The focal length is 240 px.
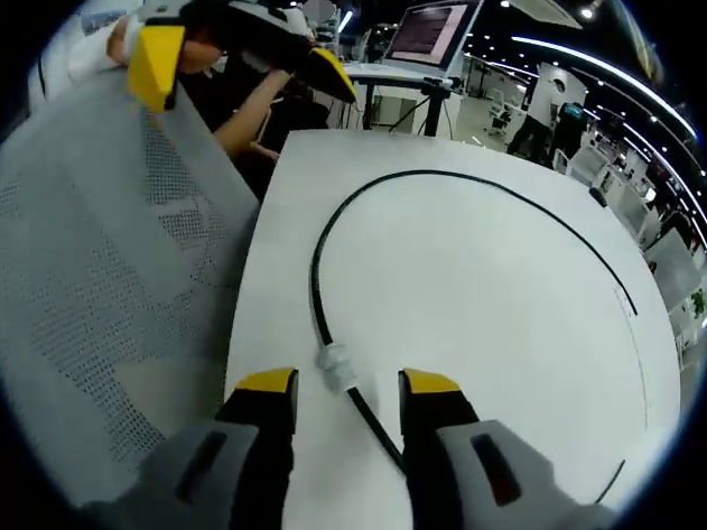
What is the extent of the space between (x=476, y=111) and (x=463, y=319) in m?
5.263

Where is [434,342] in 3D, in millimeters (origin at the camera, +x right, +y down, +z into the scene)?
(63, 60, 170)

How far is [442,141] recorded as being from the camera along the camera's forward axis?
46.5 cm

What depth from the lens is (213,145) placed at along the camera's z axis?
206mm

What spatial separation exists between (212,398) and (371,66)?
0.652 meters

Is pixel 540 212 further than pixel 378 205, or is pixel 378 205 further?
pixel 540 212

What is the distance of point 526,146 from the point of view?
97.60 inches

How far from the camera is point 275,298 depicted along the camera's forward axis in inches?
7.28

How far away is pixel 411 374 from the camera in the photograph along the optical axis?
99 mm

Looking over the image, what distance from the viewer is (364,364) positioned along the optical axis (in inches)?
6.14

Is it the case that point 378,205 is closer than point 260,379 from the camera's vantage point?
No

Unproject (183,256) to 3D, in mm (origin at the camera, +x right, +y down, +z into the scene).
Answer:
(-146, -8, 163)

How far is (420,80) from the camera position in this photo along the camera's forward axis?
326 millimetres

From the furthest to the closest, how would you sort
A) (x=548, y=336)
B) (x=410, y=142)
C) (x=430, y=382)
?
(x=410, y=142), (x=548, y=336), (x=430, y=382)

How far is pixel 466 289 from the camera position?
0.204m

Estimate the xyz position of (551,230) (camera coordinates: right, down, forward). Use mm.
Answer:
(336, -59, 290)

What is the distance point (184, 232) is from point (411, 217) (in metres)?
0.239

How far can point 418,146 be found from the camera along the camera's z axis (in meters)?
0.421

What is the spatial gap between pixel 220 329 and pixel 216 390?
5.6 centimetres

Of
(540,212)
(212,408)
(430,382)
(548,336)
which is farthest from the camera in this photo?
(540,212)

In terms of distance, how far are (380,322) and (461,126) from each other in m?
4.171

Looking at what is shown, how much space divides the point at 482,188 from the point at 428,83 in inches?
8.98

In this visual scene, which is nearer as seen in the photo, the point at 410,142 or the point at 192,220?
the point at 192,220
